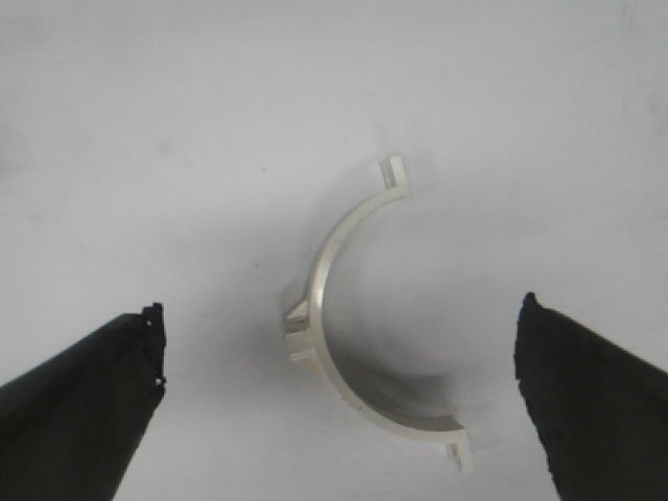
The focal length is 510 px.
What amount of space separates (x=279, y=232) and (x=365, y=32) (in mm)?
112

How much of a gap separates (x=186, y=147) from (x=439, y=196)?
12.9cm

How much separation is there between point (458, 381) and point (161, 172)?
17.9 cm

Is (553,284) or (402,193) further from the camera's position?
(553,284)

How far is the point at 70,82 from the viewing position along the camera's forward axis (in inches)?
9.57

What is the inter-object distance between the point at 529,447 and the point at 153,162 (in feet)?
0.768

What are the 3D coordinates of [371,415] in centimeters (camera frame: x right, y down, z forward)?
(1.7, 8.6, 23.5)

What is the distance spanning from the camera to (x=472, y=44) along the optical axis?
0.272 meters

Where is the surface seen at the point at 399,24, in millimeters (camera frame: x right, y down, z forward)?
(33, -105, 267)

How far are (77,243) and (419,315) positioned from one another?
0.548ft

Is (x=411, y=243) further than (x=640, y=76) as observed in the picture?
No

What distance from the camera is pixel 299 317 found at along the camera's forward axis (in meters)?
0.241

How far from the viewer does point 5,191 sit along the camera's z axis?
9.31 inches

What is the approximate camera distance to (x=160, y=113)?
24.8 centimetres

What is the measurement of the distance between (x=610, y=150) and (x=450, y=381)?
152mm

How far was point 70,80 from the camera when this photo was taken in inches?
9.57

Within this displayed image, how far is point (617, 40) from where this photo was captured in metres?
0.285

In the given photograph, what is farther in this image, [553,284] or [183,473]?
[553,284]

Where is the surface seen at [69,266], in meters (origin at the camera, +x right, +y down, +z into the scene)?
(-0.123, 0.018, 0.238)

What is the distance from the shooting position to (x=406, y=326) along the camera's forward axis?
257 mm

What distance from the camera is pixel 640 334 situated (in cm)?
27.5
